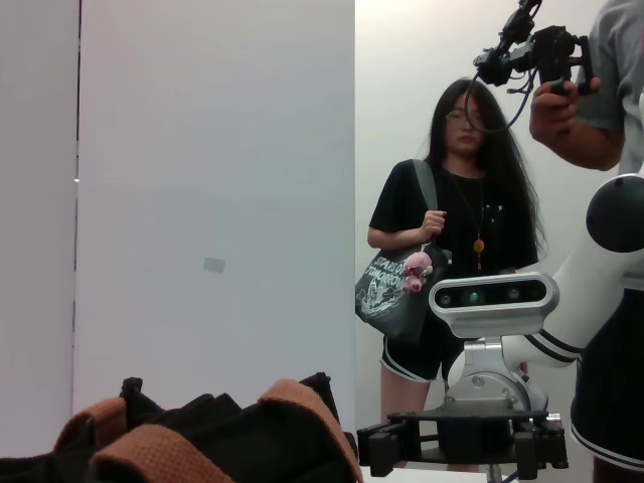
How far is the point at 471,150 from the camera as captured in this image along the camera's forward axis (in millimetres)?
1970

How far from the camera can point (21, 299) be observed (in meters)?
0.787

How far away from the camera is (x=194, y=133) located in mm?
887

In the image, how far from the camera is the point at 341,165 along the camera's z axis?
2.916 ft

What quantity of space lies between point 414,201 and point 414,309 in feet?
1.182

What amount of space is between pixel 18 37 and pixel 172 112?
0.212 meters

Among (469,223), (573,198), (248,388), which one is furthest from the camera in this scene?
(573,198)

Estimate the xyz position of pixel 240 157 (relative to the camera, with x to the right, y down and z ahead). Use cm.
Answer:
(-10.8, -12.6, 88.6)

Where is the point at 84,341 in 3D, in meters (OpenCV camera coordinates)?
(-0.323, 0.136, 0.863)

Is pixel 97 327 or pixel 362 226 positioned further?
pixel 362 226

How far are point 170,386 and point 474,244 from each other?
134.5 centimetres

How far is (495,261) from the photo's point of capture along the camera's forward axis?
1980mm

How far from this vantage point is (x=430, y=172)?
2044 mm

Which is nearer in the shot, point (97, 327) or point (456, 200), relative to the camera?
point (97, 327)

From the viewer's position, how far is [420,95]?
2.559 metres

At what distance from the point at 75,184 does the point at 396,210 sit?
1.355 m

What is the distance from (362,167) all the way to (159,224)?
176.6 centimetres

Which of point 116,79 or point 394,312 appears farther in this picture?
point 394,312

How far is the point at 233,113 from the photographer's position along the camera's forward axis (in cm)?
89.1

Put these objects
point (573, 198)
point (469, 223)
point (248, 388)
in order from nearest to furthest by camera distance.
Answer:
1. point (248, 388)
2. point (469, 223)
3. point (573, 198)

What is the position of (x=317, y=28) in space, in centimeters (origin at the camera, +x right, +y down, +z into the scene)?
(0.3, -31.7, 90.5)

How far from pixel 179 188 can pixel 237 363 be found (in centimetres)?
26.3

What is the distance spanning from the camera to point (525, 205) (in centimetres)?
198.6
